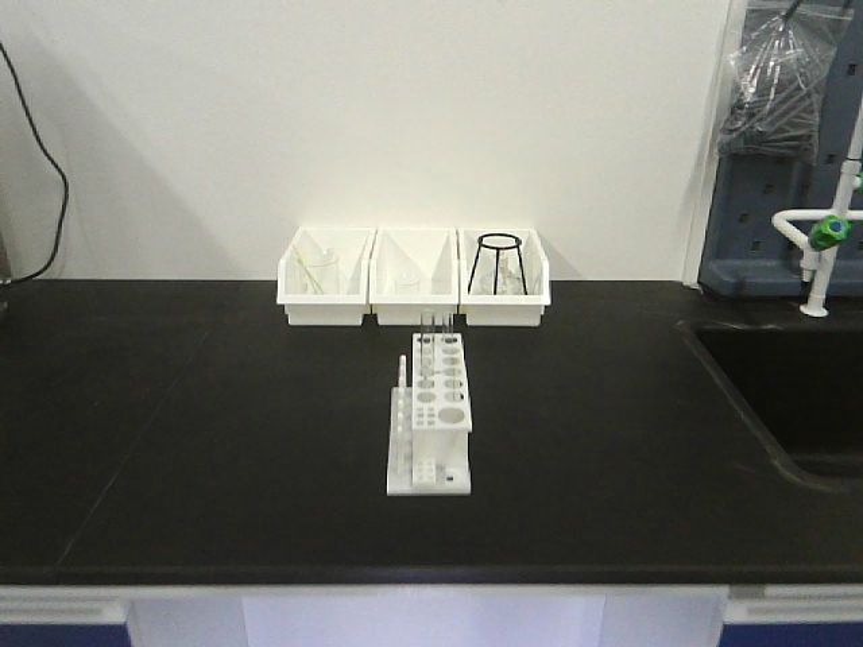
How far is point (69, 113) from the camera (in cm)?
121.0
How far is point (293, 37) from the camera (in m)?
1.161
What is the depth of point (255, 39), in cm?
116.4
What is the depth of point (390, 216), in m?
1.284
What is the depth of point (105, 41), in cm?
115.8
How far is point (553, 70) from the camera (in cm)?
117.9
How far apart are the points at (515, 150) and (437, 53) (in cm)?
22.2
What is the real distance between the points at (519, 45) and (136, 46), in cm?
67.6
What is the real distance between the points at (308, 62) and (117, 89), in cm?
34.9
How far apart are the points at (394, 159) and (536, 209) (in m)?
0.286
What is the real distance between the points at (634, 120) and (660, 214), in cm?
19.1
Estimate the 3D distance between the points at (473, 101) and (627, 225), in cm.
38.3
